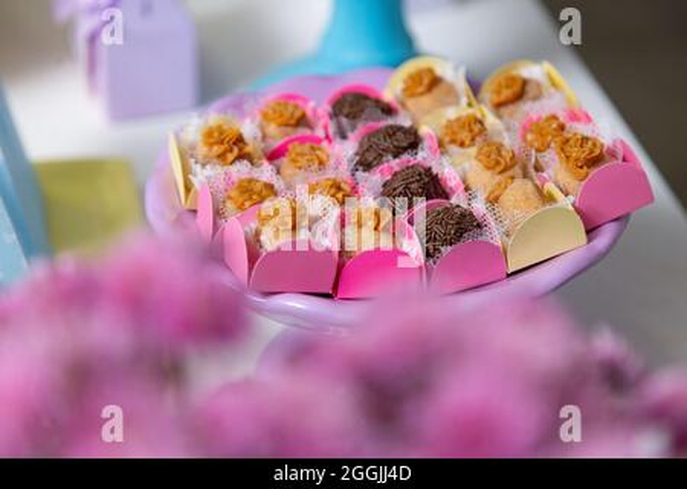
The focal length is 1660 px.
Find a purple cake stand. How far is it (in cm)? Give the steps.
Position in the image: (333, 307)
Endpoints: (150, 184), (576, 275)
Apparent span = sqrt((576 - 150)**2 + (275 - 184)**2) = 436 px
True span ~ 20.3 cm
Distance = focal length * true span / apparent span = 1660 * 20.3 / 436 = 77.3 cm
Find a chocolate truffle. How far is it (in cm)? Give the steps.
Position in the image: (414, 185)
Endpoints: (382, 185), (440, 185)
Apparent span = 440 - 382 = 58 px
True span ~ 2.9 cm
Distance = focal length * true span / apparent span = 1660 * 2.9 / 58 = 83.0 cm
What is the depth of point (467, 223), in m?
0.798
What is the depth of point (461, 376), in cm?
45.8
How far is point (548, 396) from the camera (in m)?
0.462
